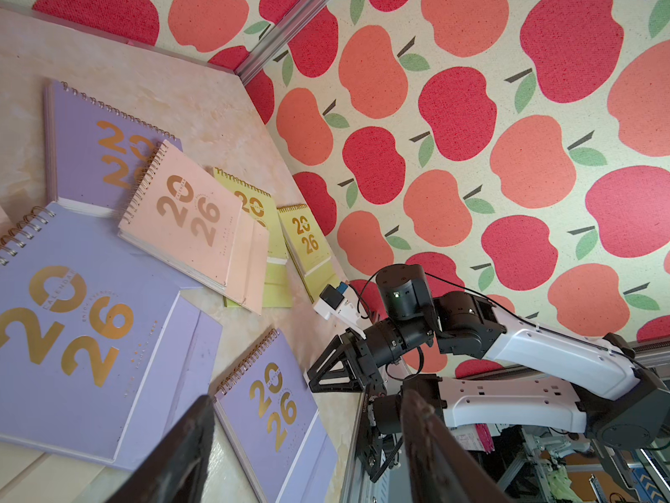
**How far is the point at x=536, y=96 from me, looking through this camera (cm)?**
61.3 centimetres

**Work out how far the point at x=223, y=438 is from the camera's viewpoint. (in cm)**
29.9 centimetres

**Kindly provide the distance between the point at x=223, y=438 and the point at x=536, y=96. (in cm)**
78.2 centimetres

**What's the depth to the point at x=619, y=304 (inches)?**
28.4 inches

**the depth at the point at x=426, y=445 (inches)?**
3.2 inches

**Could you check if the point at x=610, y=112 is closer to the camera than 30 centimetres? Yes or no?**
No

